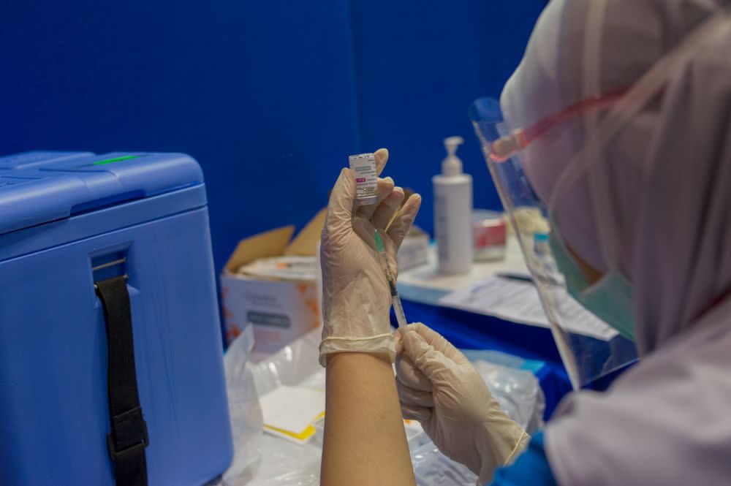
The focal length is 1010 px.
From where the picture was taken, the blue face mask is about 762 mm away.
Measured from the camera, the transparent face shield near (539, 249) is 841 mm away.
In the real scene, the white paper near (524, 306) and the white latex glove near (360, 265) are separated by 458 mm, point to point.
The estimated depth of the white cardboard box near (271, 296) from the camera is 1248 mm.
The 3D distance between the surface at (71, 194) and the blue face mask near (599, 293) comes to 423 mm.
As for the white paper near (524, 306) and the surface at (577, 319), the farther away is the white paper near (524, 306).
As the crow flies, the white cardboard box near (271, 296) to the transparent face shield near (539, 249) is 488 mm.
Out of the surface at (697, 66) and the white latex glove near (360, 265), closest to the camera is the surface at (697, 66).
